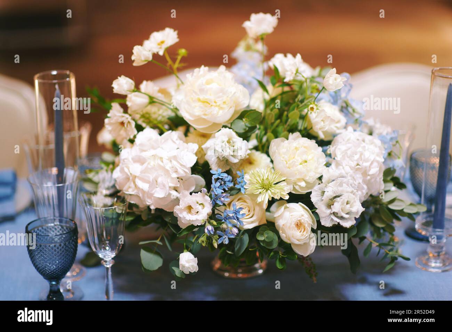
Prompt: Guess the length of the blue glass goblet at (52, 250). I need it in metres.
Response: It comes to about 0.14 meters.

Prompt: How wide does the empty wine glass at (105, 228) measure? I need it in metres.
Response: It measures about 0.06 meters.

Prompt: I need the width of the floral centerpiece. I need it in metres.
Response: Close to 0.56 meters.

